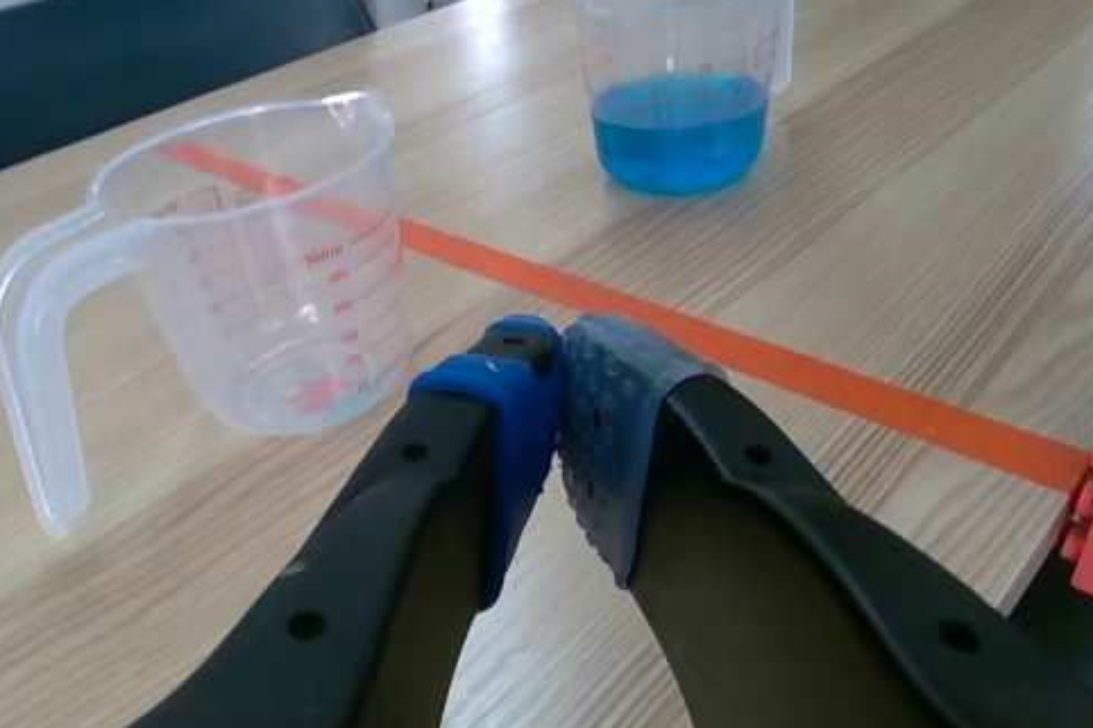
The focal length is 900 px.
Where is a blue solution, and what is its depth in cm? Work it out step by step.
Position in the image: (676, 132)
Edges: (595, 132), (763, 132)
Span in the image = 763 - 595 = 168 px
Actual span ≈ 7.3 cm
Distance from the camera = focal length · actual span / span in the image = 900 · 7.3 / 168 = 39.1 cm
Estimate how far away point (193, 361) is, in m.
0.271
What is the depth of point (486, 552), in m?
0.110
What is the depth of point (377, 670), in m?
0.068
